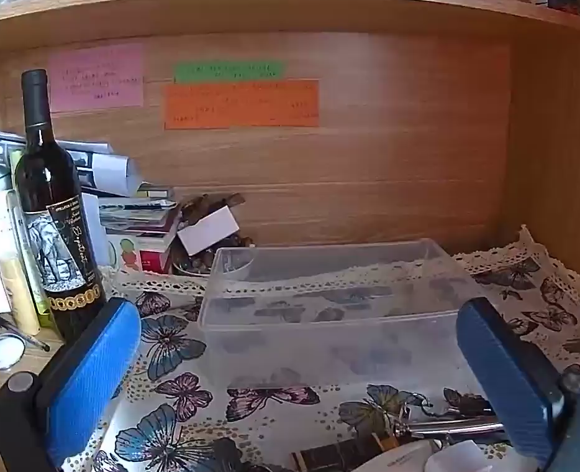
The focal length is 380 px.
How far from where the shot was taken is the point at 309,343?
0.30 m

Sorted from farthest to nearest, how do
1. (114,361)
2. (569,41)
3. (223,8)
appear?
(569,41) > (223,8) > (114,361)

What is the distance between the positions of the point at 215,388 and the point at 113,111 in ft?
1.24

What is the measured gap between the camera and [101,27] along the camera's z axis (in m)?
0.34

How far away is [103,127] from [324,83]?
31.3cm

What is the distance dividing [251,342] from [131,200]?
0.23 meters

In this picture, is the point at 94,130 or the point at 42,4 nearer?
the point at 42,4

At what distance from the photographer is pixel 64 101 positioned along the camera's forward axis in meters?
0.45

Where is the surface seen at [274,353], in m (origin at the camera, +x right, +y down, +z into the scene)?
(-0.013, 0.097, 0.305)

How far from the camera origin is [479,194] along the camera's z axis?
56.2 centimetres

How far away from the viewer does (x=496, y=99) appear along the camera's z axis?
0.51 metres

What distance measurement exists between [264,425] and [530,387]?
25.3cm

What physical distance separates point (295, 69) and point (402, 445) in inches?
17.49

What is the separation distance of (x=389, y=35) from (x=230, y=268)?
14.82 inches

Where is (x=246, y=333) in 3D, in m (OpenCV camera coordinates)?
(-0.034, 0.077, 0.295)

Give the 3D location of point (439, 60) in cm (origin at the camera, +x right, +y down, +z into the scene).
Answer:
(21.8, -24.9, 47.9)

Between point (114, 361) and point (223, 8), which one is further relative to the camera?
point (223, 8)

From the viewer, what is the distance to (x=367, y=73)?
0.48 meters

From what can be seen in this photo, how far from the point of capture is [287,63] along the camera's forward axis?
1.524ft

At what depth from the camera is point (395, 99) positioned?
0.50 meters

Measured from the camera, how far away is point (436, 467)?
201mm

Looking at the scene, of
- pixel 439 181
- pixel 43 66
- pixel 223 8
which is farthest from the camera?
pixel 439 181
